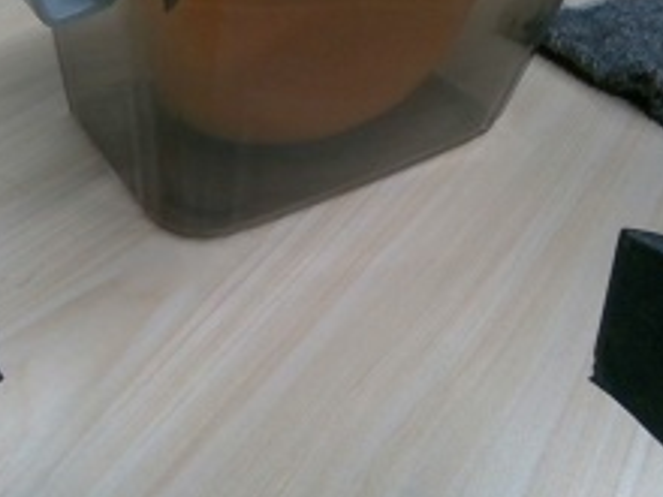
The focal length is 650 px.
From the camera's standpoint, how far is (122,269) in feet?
0.780

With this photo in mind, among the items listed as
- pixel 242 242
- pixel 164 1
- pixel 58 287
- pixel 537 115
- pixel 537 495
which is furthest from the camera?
pixel 537 115

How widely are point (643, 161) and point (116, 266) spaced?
0.847 feet

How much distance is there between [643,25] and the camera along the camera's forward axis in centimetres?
42.6

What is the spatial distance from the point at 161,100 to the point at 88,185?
0.264ft

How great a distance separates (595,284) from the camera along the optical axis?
0.274m

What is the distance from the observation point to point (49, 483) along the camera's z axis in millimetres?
179

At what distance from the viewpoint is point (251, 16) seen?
189 mm

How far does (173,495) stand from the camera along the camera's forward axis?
18.4 cm

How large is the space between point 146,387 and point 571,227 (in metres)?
0.192

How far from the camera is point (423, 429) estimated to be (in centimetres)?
21.4

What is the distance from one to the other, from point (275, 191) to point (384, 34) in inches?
2.82

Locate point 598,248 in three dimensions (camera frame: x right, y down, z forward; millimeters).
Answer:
(108, -1, 290)

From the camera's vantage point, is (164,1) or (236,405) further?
(236,405)

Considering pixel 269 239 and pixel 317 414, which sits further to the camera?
pixel 269 239

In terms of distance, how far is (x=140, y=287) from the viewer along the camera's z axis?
233 mm

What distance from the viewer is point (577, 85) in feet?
1.270

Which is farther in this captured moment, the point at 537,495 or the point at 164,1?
the point at 537,495

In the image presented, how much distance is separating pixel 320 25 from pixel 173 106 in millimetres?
55

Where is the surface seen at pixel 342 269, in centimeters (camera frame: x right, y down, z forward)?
(0.3, 0.8, 25.7)

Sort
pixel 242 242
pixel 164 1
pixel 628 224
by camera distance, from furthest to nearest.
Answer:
pixel 628 224
pixel 242 242
pixel 164 1

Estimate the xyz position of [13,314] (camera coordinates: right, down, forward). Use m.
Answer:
(-0.111, 0.024, 0.215)

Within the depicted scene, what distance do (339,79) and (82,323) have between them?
125mm
